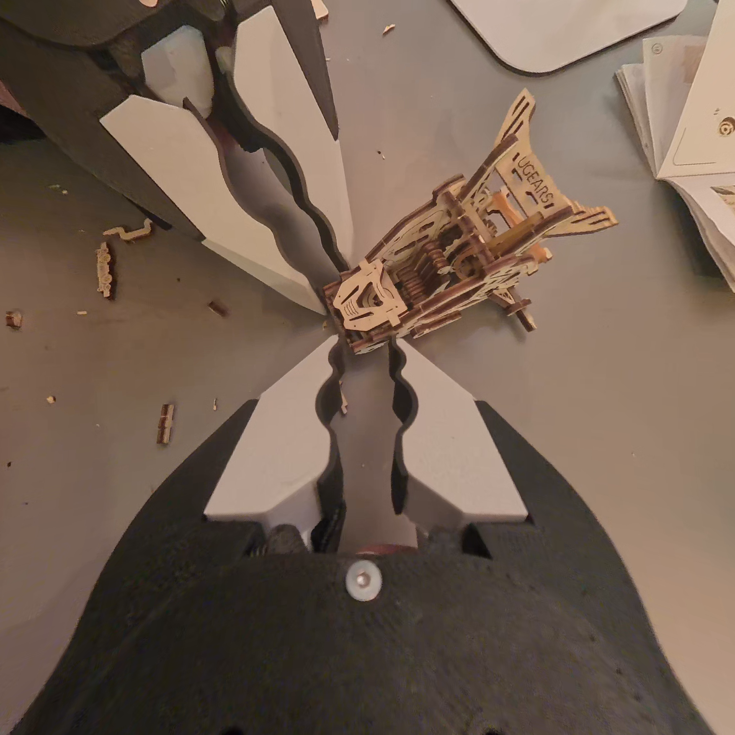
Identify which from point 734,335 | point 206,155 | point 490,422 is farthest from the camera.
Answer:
point 734,335

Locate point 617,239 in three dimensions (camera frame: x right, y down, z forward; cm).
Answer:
(15.0, -7.7, 18.5)

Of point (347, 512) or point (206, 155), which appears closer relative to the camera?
point (206, 155)

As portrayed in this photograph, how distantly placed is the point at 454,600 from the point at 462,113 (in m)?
0.258

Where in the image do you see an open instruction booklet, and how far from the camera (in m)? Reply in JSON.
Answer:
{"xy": [691, 131], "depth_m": 0.182}

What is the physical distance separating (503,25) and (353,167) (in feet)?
0.516

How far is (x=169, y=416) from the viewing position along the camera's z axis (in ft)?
0.486

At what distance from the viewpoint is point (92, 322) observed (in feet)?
0.525

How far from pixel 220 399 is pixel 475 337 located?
137 mm

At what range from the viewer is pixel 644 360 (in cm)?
16.9

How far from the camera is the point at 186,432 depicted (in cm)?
15.0

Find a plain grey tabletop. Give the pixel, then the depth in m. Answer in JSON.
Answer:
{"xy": [556, 438], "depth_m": 0.157}

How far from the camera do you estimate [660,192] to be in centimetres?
19.3

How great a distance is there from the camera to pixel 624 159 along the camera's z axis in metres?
0.198

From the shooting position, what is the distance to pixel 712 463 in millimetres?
157

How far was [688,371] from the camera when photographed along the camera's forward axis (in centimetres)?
16.8

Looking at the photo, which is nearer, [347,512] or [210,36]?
[210,36]

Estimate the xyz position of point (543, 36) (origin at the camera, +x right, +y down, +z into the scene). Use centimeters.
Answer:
(12.2, -23.0, 21.4)

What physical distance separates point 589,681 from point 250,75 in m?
0.169
